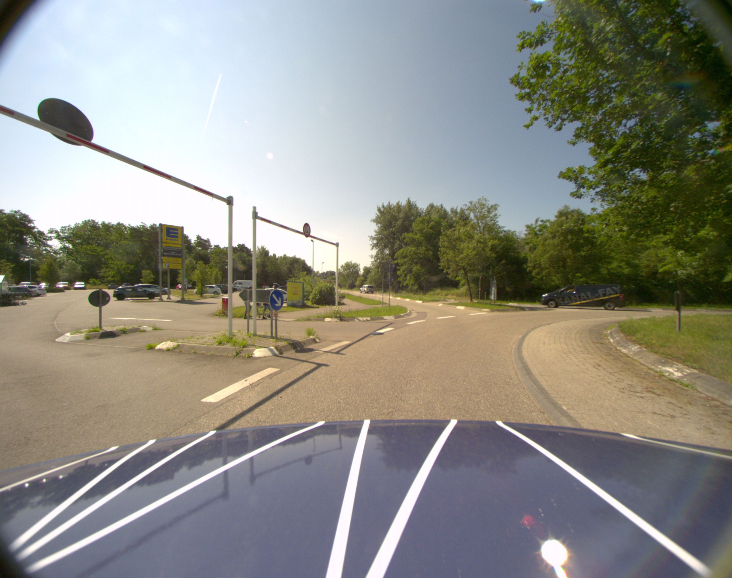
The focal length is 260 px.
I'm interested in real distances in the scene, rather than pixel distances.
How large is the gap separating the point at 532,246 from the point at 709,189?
31.5 m

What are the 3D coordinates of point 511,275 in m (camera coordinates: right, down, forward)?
(16.43, -1.87, 29.25)

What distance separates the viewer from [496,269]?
2919cm

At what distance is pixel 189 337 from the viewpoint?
30.1ft

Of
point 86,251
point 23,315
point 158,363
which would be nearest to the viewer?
point 158,363

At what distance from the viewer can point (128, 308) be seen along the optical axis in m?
20.8

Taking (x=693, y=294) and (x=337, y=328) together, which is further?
(x=693, y=294)

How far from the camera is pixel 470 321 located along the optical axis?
12.8 metres

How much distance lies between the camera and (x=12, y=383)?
15.5ft

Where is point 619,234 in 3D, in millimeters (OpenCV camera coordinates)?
(4987, -1136, 5081)

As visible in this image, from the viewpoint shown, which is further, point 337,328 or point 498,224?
point 498,224

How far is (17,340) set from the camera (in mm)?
8814

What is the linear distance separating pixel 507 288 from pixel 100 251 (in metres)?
108

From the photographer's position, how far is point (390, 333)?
9.52 meters

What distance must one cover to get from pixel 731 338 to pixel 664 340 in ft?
8.67

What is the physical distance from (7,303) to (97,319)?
60.2 ft

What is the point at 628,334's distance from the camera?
6.96 metres

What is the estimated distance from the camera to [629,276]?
22965 millimetres

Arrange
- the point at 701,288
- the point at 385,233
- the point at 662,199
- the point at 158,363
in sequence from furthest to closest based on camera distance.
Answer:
the point at 385,233 → the point at 701,288 → the point at 158,363 → the point at 662,199

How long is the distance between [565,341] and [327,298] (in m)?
20.7

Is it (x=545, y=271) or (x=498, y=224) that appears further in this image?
(x=498, y=224)

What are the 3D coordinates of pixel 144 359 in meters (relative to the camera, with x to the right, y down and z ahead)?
(-5.41, 1.65, 6.25)

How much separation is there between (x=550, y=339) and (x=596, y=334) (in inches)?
78.4
